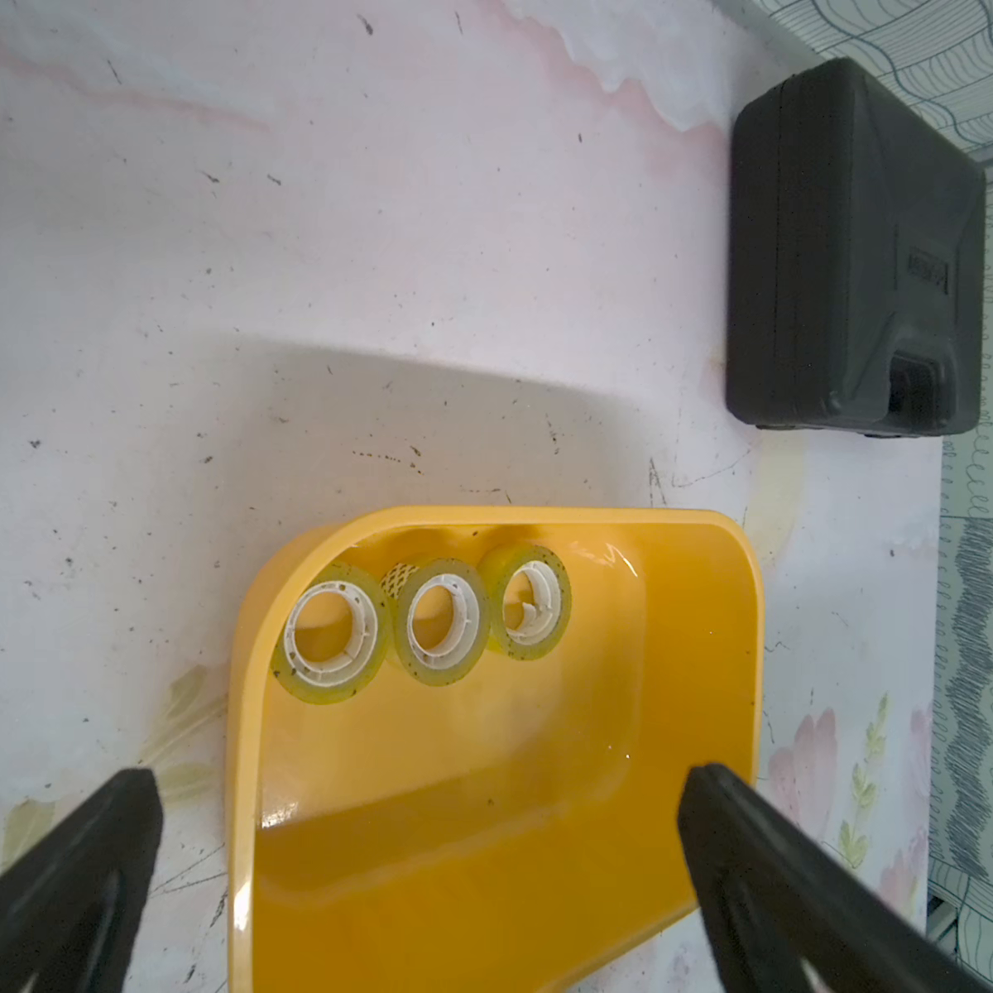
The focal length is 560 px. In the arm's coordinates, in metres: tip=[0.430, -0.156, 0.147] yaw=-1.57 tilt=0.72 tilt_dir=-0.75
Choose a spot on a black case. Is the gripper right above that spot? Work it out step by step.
Black case: at (853, 191)
Where the gripper would land: (243, 642)
Gap right in the picture ≈ 0.308 m
Gap up in the picture ≈ 0.206 m
Picture right, in the arm's axes = (cos(yaw), sin(yaw)) = (cos(-1.57), sin(-1.57)) = (0.001, -1.000)
Picture up, in the arm's axes = (-sin(yaw), cos(yaw)) = (1.000, 0.001)
Move = gap right × picture right + gap up × picture up = 0.308 × (0.001, -1.000) + 0.206 × (1.000, 0.001) = (0.206, -0.308) m
Goal = tip + move = (0.430, -0.156) + (0.206, -0.308) = (0.636, -0.464) m
Distance to move = √(0.206² + (-0.308)²) = 0.371 m
Lined up (within 0.02 m)? 0.371 ≥ 0.02, so no
